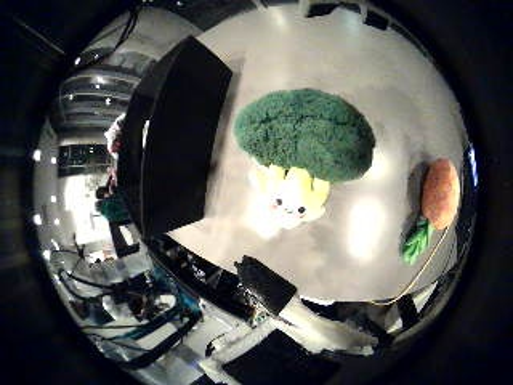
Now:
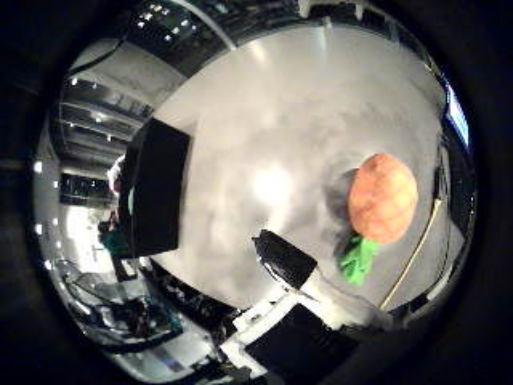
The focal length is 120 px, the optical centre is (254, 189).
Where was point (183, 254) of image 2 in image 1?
[209, 227]
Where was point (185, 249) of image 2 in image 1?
[212, 221]
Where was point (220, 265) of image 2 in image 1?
[274, 245]
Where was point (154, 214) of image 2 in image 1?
[177, 172]
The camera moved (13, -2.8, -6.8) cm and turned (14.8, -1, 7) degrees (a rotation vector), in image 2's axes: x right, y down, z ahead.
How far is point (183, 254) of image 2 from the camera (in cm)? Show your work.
Same point in image 1: (209, 227)
Lens distortion: too large to triangulate
Depth ≈ 30.0 cm
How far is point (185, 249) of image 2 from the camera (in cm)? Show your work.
Same point in image 1: (212, 221)
Lens distortion: too large to triangulate
Depth ≈ 29.8 cm
